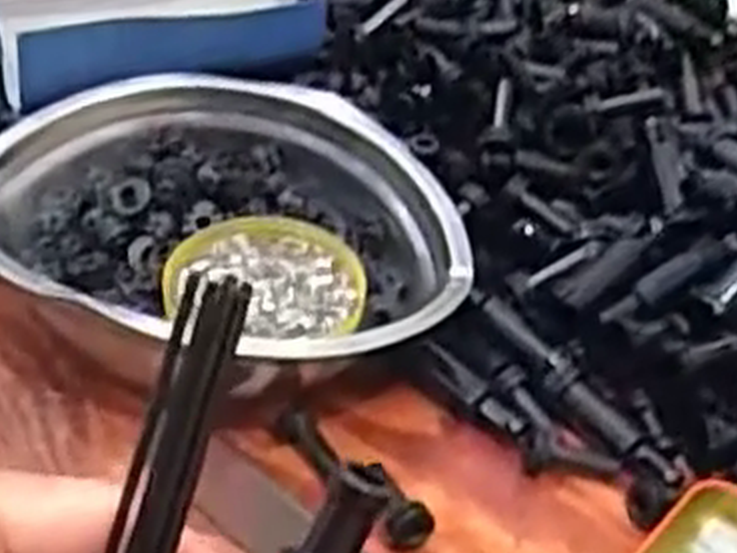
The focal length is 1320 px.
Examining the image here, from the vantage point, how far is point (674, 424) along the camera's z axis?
22.45 inches

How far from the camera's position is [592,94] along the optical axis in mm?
681

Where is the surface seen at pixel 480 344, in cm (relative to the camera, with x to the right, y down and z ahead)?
(4.9, 3.0, 58.8)

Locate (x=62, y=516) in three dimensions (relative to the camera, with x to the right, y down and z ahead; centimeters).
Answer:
(-6.7, 5.3, 28.6)

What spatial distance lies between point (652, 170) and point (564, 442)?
0.16 m

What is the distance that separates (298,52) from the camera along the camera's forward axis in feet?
2.25

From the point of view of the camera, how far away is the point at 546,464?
0.55m

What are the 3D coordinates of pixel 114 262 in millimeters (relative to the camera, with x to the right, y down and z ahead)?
(-116, -6, 596)

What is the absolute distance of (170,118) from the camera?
0.64 m

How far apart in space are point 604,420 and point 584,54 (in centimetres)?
22.8

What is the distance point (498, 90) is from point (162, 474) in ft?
1.44

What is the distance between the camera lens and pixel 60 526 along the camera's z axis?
286 mm

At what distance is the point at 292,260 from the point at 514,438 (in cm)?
12.2

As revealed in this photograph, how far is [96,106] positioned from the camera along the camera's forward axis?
2.060 ft

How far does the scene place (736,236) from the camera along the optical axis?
2.036 ft

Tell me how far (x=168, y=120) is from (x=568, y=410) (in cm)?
23.4

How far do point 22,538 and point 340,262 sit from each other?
1.017 ft

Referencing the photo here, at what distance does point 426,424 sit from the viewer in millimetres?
566
